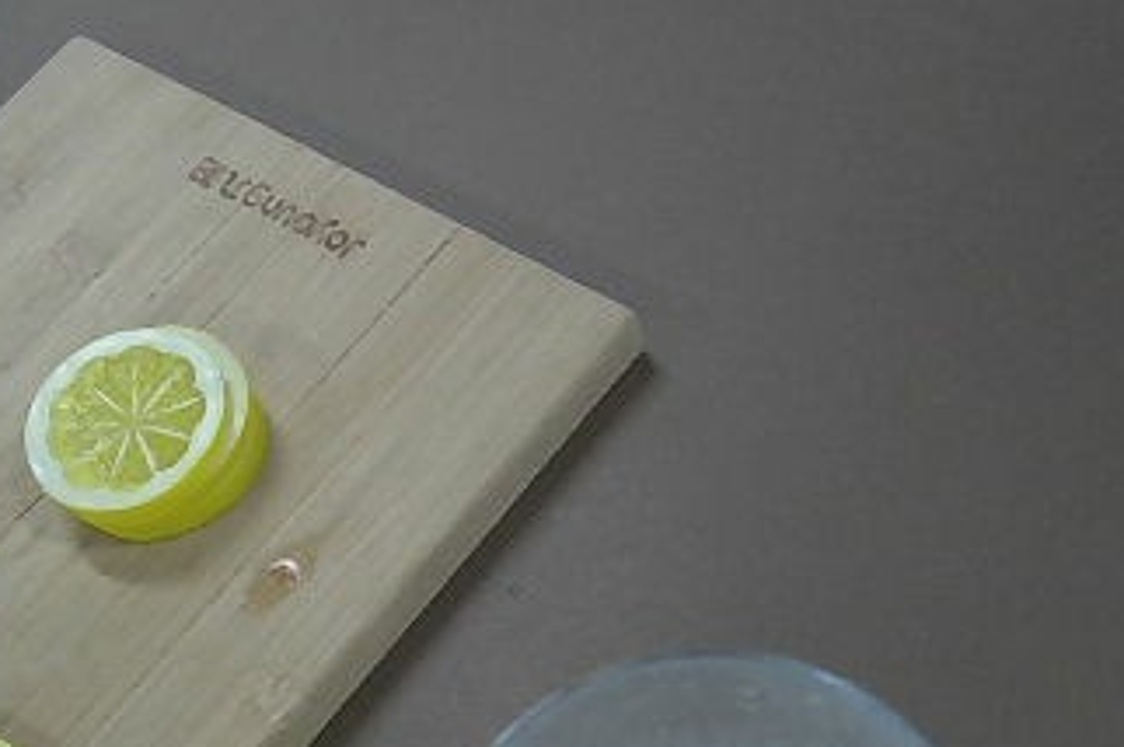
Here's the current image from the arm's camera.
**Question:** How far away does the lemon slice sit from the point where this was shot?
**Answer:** Looks like 43.3 cm.

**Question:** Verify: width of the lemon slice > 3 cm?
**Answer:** yes

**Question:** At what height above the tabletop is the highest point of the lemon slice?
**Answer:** Its top is 3.7 cm up.

